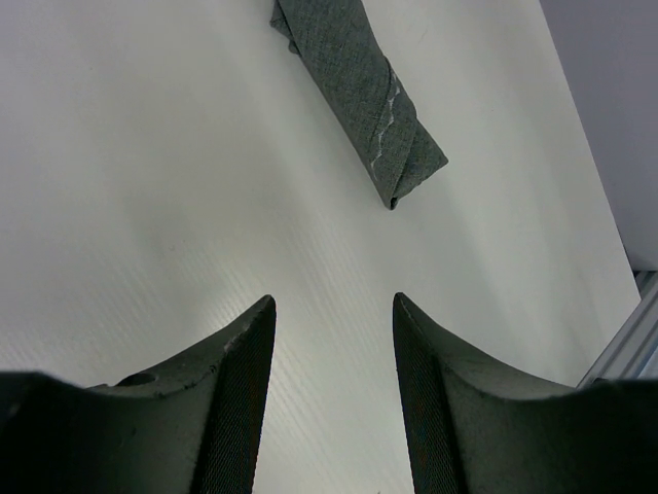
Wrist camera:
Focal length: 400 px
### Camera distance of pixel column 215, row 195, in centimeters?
24.3 centimeters

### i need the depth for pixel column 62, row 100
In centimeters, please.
20.6 centimeters

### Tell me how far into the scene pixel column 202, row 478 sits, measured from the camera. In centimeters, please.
7.2 centimeters

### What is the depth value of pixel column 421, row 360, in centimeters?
9.6 centimeters

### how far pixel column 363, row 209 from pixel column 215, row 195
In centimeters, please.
10.8 centimeters

